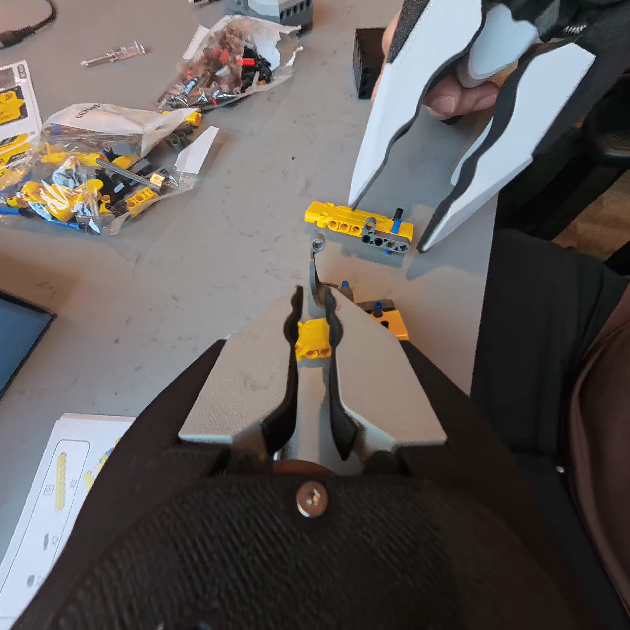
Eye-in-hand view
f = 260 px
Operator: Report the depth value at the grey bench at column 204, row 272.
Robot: Its depth is about 18.2 cm.
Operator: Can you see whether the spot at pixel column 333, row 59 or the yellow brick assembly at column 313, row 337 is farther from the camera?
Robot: My answer is the spot at pixel column 333, row 59.
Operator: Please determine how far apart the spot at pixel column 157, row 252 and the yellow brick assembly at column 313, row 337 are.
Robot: Approximately 13.1 cm.
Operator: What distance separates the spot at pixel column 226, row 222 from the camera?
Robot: I'd estimate 19.6 cm.
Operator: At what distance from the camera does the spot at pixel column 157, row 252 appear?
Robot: I'd say 18.8 cm.
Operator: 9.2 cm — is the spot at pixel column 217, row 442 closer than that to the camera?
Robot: Yes
